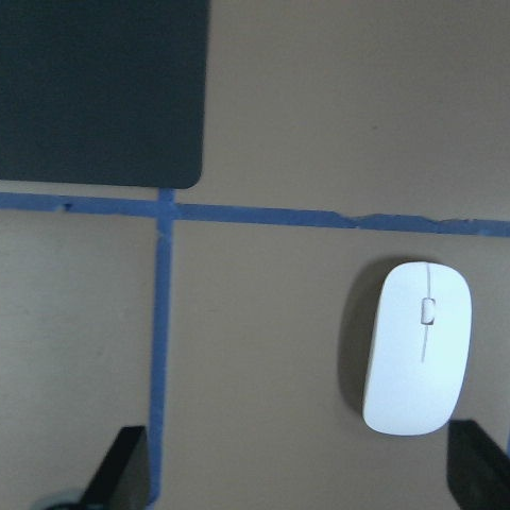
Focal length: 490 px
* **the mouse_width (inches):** 2.3
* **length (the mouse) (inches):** 4.1
